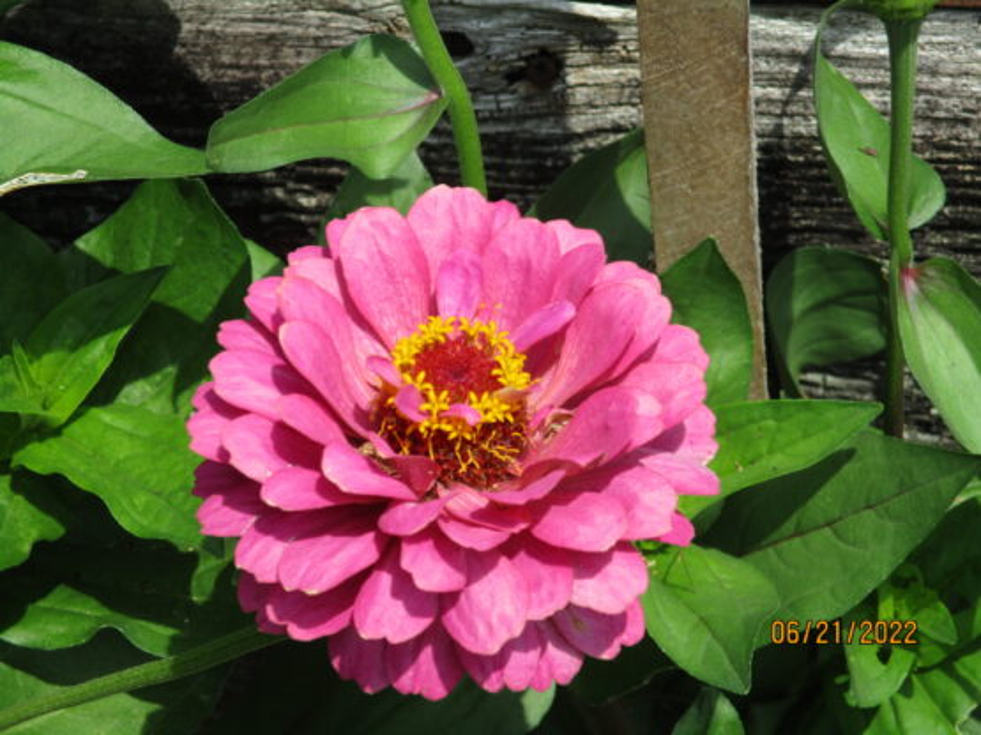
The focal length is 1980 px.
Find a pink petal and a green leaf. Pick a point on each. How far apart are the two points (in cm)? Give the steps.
Pink petal: pixel (384, 272), depth ≈ 35.1 cm
Green leaf: pixel (334, 112), depth ≈ 38.5 cm
Gap across the image ≈ 3.5 cm
Depth gap = 38.5 − 35.1 = 3.4 cm
Total distance = √(gap across the image² + depth gap²) = √(3.5² + 3.4²) = 4.9 cm
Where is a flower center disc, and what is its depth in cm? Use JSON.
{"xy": [460, 400], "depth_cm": 34.7}
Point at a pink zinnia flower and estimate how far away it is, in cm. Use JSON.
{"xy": [451, 446], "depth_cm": 34.8}
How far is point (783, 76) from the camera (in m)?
0.44
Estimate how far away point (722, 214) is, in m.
0.41
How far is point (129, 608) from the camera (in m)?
0.41
